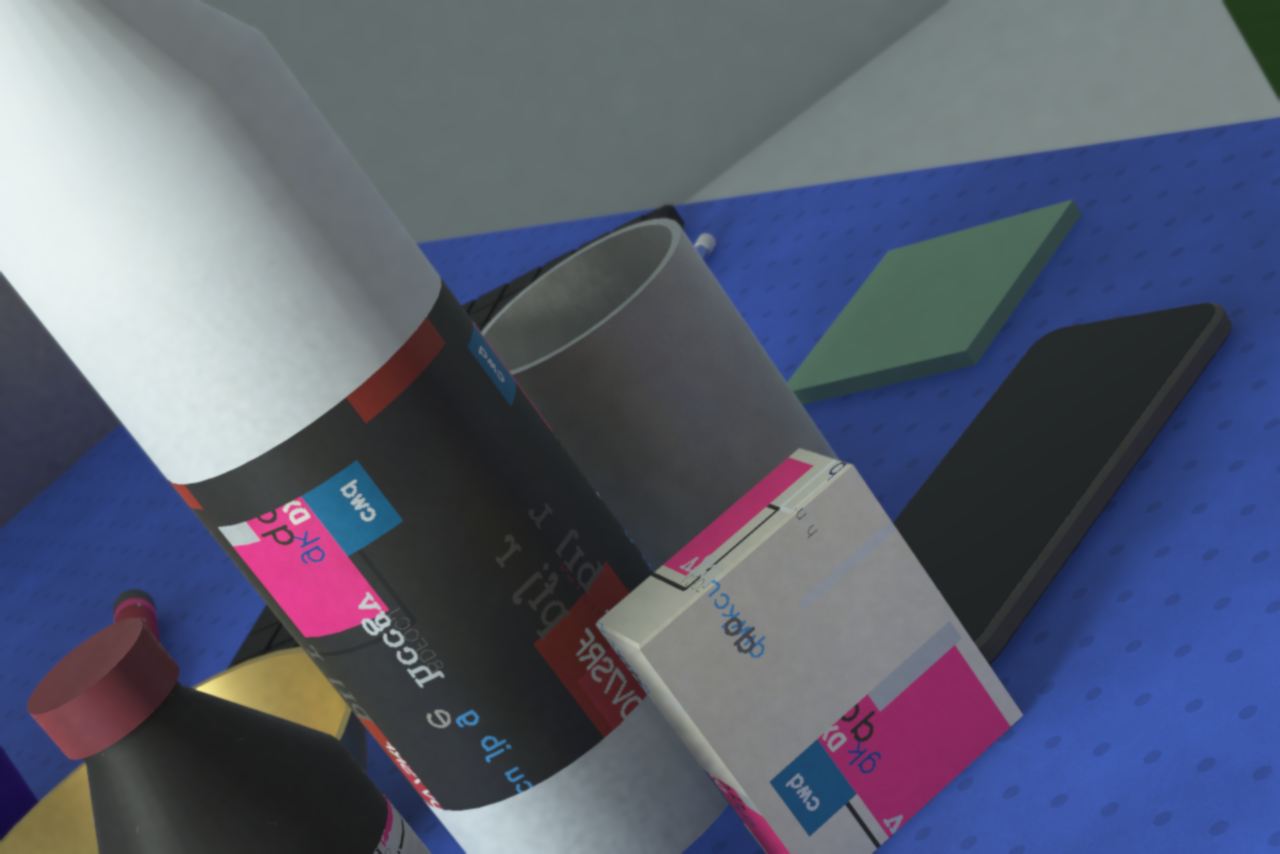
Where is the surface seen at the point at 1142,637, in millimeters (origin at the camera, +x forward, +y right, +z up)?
(636, 124, -52)

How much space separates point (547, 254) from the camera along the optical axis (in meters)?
1.211

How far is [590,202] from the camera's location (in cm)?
353.1

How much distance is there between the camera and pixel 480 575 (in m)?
0.649

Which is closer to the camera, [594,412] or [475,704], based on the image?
[475,704]

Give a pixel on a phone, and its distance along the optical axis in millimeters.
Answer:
(1051,460), 723 millimeters

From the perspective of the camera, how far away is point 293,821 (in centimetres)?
53.9

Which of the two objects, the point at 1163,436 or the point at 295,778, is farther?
the point at 1163,436

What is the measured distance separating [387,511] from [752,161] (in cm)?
293.8

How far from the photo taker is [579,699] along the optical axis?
2.179ft

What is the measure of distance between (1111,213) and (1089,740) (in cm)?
29.4

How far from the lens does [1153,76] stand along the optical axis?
9.592ft

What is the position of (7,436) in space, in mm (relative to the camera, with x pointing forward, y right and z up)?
(1392, -342, -5)

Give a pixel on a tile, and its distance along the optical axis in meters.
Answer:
[933,305], 0.870 meters

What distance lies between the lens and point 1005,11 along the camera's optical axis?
3.434 meters

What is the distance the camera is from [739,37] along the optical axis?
3542 mm

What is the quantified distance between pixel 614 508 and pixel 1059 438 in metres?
0.131

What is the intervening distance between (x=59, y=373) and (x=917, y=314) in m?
0.676

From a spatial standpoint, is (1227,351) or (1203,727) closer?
(1203,727)
